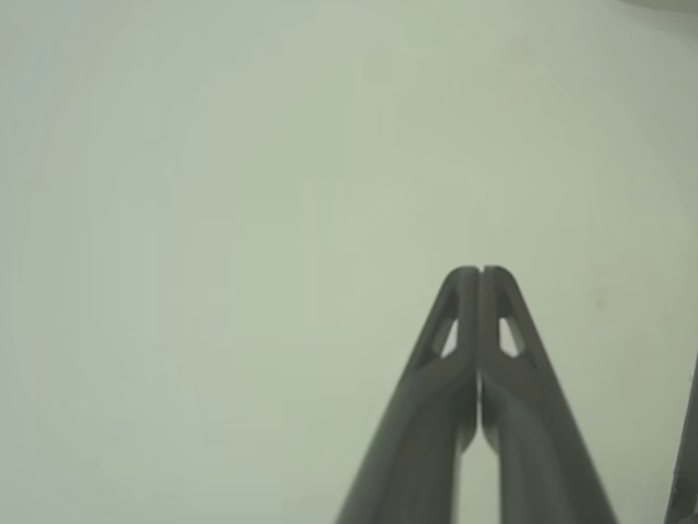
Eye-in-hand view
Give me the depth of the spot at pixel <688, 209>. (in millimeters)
About 637 millimeters.

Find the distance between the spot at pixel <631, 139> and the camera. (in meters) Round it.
About 0.61 meters.

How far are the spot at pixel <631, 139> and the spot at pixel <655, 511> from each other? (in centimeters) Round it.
About 65 centimeters.

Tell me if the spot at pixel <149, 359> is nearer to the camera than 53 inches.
Yes.

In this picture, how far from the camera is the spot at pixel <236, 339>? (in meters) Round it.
About 0.74 meters.

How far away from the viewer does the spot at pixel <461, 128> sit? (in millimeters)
About 612 millimeters.

